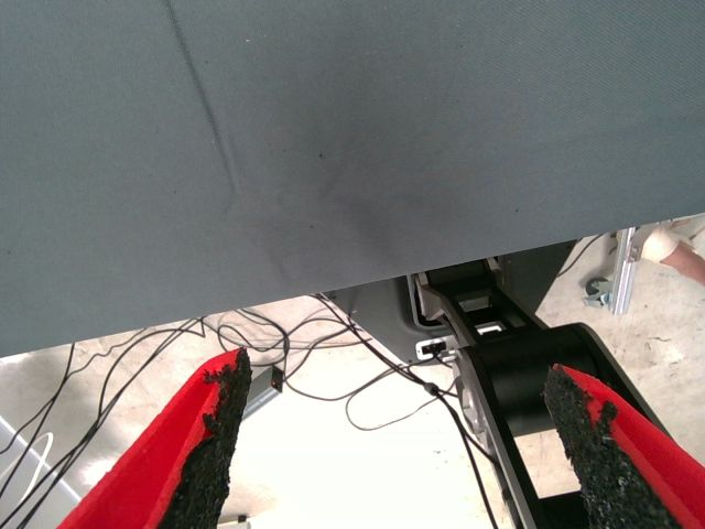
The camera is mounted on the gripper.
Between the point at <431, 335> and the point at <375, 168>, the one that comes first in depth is the point at <375, 168>.
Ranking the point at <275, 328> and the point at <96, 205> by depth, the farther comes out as the point at <275, 328>.
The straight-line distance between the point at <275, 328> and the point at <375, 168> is 122.3 centimetres.
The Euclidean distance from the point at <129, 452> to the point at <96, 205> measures 18.9 centimetres.
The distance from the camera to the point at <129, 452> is 6.4 centimetres.
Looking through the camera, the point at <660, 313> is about 149.8 centimetres away.
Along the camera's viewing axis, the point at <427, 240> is 24.4 centimetres out.
